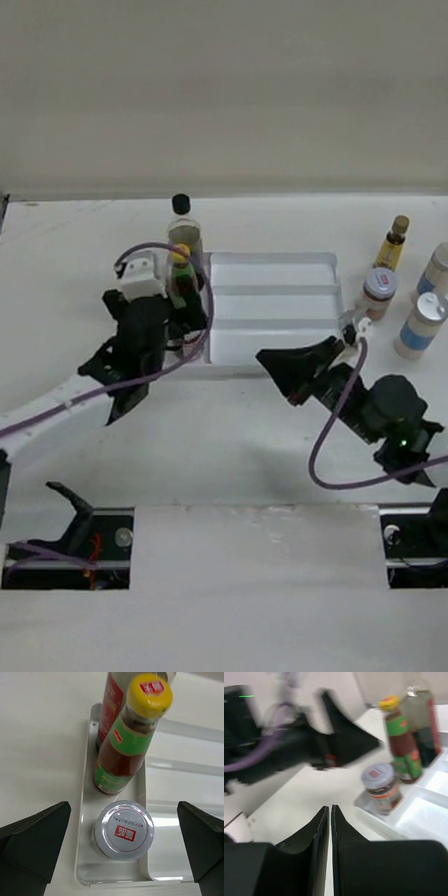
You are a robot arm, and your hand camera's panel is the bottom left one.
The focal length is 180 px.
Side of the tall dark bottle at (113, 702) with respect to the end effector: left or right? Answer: Pretty sure it's left.
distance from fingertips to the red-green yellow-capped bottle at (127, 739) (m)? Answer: I'd put it at 0.058 m.
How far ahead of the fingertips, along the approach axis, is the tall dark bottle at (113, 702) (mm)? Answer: Approx. 109 mm.
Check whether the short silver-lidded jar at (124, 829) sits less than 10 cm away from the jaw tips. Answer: yes
